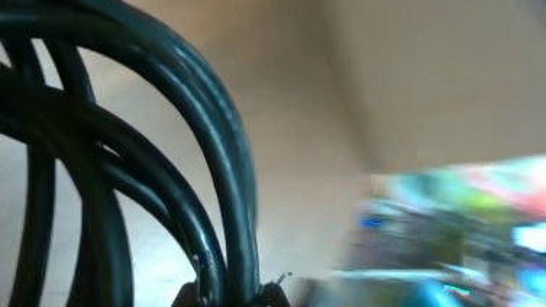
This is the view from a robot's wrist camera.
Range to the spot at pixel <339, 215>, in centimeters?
78.1 centimeters

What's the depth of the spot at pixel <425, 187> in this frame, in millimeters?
2589 millimeters

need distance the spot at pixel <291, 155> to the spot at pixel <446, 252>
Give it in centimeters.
199.8 centimeters

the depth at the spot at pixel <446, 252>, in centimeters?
239.8 centimeters

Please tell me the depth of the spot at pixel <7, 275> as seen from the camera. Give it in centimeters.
26.9 centimeters

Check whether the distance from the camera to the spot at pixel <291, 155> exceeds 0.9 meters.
no

